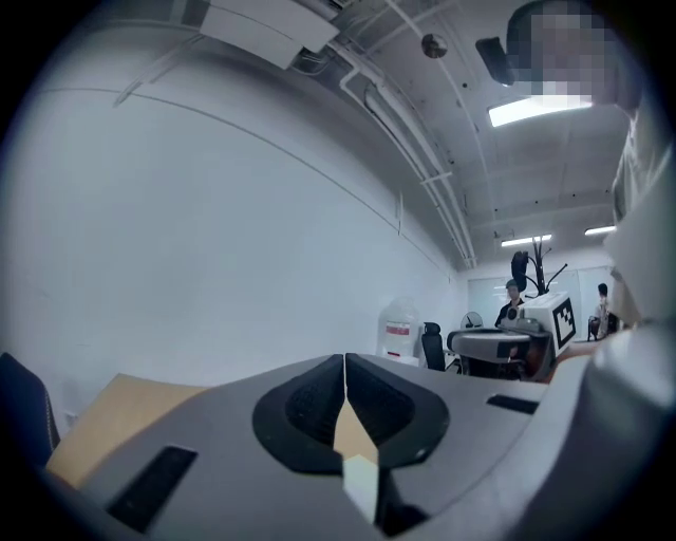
Camera-to-point at (350, 141) range? I need it in centimetres. Round it. Answer in JSON. -> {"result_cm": 140}
How far from the camera would you say the point at (442, 236) is? I need it in centimetres. Round it. Answer in JSON. -> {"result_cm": 314}
From where the camera stands, is the point at (430, 377) or the point at (392, 135) closer? Answer in JSON. -> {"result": "point at (430, 377)"}
For the point at (453, 212) and the point at (273, 232), which is farther from the camera? Answer in JSON. -> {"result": "point at (453, 212)"}
